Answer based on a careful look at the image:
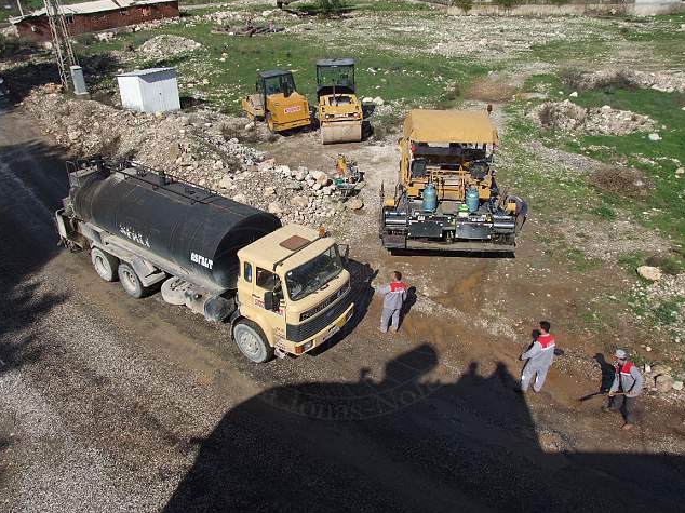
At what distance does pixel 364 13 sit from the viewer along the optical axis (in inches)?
2026

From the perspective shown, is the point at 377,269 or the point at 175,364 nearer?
the point at 175,364

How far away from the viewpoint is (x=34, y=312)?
11.9 m

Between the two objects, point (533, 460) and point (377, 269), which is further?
point (377, 269)

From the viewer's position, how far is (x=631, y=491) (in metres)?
7.67

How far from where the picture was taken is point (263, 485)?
25.8 feet

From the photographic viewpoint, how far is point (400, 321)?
11.4 m

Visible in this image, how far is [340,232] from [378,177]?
4.16 m

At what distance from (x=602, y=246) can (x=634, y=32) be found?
33.2 meters

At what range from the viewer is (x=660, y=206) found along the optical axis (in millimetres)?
15517

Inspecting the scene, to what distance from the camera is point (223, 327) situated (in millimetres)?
11281

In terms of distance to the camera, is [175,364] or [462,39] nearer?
[175,364]

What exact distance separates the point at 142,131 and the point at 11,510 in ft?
55.6

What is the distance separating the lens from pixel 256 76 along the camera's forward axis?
30.9 metres

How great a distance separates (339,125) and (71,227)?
10.8 m

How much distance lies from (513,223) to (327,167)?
831cm

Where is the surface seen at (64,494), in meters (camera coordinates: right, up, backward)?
(-4.30, -3.67, -7.87)

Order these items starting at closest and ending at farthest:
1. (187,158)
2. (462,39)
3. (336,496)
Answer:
(336,496)
(187,158)
(462,39)

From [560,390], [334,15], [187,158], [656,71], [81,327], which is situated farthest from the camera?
[334,15]

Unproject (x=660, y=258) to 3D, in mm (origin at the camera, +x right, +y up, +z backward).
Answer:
(8030, -55, -12860)

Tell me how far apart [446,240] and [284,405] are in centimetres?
620

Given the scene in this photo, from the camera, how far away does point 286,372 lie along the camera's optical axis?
1004 cm

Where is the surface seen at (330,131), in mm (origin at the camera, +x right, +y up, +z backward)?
(-501, 5031, -20453)
